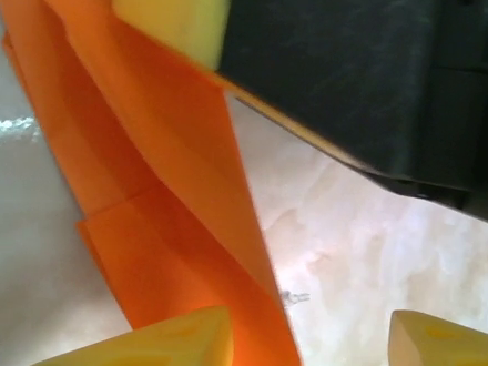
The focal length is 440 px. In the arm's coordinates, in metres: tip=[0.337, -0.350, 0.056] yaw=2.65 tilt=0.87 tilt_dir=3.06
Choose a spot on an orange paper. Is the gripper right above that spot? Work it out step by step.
Orange paper: pixel (135, 124)
Going straight down, the gripper lands at: (219, 286)
Error right in the picture ~ -0.018 m
Error up in the picture ~ 0.042 m
Picture right, in the arm's axes = (cos(yaw), sin(yaw)) = (cos(2.65), sin(2.65)) = (-0.882, 0.472)
Picture up, in the arm's axes = (-sin(yaw), cos(yaw)) = (-0.472, -0.882)
Move = error right * picture right + error up * picture up = -0.018 * (-0.882, 0.472) + 0.042 * (-0.472, -0.882) = (-0.004, -0.046) m
Goal = tip + move = (0.337, -0.350) + (-0.004, -0.046) = (0.333, -0.396) m
Distance to move = sqrt((-0.004)**2 + (-0.046)**2) = 0.046 m
Lined up (within 0.02 m)? 0.046 >= 0.02, so no
